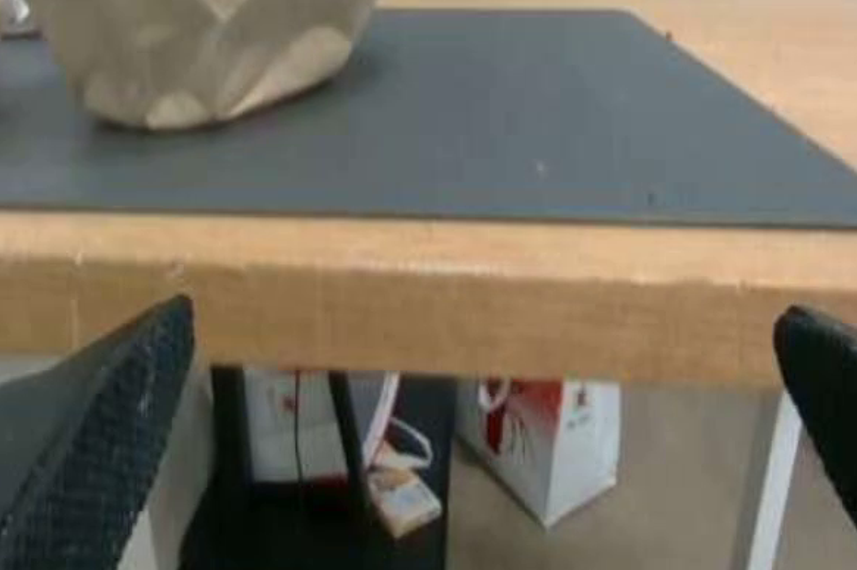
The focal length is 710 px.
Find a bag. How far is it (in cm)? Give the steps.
Pixel: (544, 432)
Opposite edges: (474, 452), (617, 454)
Span in pixels = √((617 − 474)² + (454 − 452)²) = 143 px
Real span ≈ 26.6 cm
Depth = focal length × real span / span in pixels = 710 × 26.6 / 143 = 132.1 cm
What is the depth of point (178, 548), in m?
1.095
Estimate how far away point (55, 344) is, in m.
0.174
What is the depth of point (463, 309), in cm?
16.0
